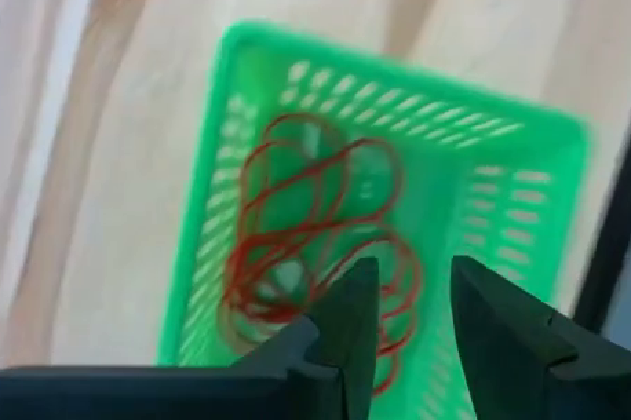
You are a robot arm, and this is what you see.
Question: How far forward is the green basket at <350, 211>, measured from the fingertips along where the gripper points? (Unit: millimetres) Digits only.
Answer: 71

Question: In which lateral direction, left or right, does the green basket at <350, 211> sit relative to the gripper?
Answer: left

